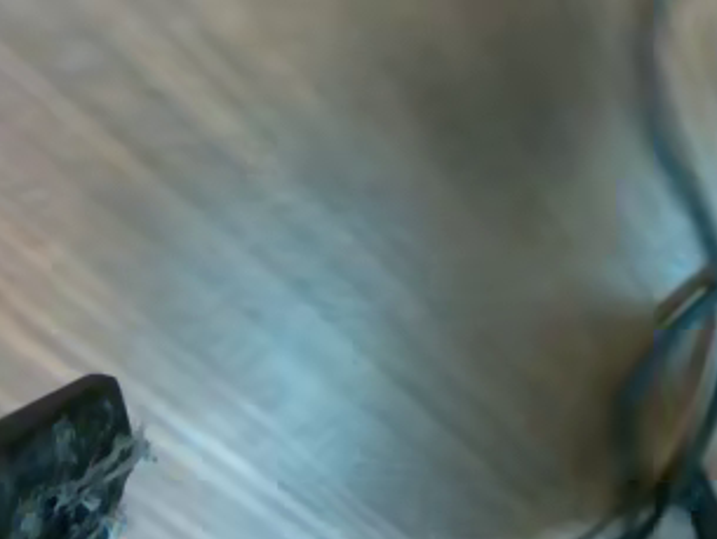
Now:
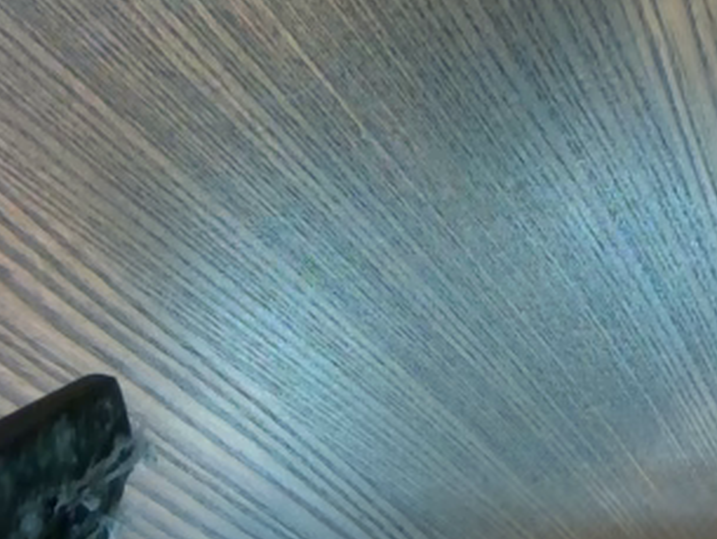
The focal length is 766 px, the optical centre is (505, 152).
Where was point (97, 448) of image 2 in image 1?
on the gripper
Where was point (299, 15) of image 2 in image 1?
[285, 34]
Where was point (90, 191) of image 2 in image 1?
[80, 211]
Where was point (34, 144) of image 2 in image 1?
[23, 165]
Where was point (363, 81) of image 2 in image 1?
[350, 99]
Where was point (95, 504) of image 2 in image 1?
on the gripper
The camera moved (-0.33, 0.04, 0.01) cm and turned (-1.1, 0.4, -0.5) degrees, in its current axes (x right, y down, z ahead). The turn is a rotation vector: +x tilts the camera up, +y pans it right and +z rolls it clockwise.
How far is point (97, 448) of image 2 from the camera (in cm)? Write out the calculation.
Same point in image 1: it moves with the camera, so can't triangulate
Estimated depth: about 8.8 cm
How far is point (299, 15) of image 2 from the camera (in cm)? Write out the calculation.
Same point in image 1: (285, 34)
Lens distortion: small
Without the rotation = (285, 34) rotated by (1.1, -0.4, 0.5) degrees = (280, 17)
Parallax in x = 280 - 299 = -19 px
Pixels from centre = 280 - 505 = -225 px
Depth = (focal length * move right - pixels from centre * move ahead) / parallax = (766 * (-0.33) - (-225) * 0.01) / (-19) = (-252.78 - (-2.25)) / (-19) = -250.53 / (-19) = 13.2 cm
